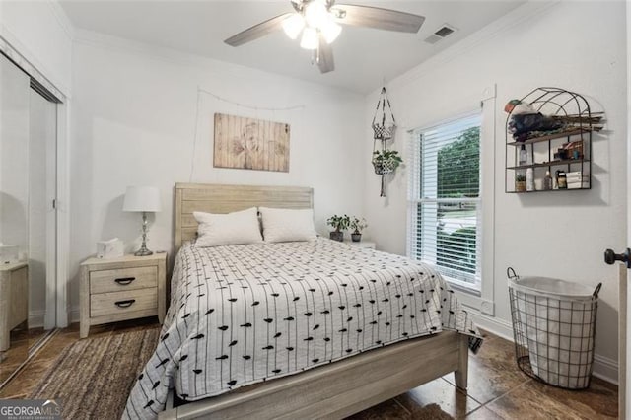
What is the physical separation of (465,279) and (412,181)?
1.23 metres

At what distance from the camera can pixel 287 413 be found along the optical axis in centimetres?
122

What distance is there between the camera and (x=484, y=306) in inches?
102

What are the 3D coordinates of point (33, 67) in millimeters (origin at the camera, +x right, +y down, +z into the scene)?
(-1988, -1003, 1982)

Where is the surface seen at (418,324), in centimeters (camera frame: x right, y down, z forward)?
(59, 65, 160)

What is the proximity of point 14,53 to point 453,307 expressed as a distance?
316 cm

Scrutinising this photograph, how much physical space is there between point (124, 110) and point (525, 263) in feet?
13.0

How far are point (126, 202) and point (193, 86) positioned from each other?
1.45m

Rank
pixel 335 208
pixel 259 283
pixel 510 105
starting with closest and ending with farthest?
1. pixel 259 283
2. pixel 510 105
3. pixel 335 208

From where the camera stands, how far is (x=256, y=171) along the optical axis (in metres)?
3.42

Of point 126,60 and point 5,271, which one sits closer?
point 5,271

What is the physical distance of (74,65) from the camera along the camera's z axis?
2.65 meters

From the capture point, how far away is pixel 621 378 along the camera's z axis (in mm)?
1199

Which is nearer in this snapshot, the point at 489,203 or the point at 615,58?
the point at 615,58

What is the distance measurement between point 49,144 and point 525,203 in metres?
4.08

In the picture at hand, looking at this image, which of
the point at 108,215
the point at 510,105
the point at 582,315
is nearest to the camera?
the point at 582,315

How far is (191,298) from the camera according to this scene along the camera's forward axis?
3.96 ft

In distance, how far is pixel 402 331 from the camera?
5.09 feet

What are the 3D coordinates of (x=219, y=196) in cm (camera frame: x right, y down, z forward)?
(-107, -15, 313)

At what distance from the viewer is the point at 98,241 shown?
275 centimetres

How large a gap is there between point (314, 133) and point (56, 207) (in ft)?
9.20

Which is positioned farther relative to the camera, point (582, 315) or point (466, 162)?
point (466, 162)

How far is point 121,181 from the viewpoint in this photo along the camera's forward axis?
9.27 ft
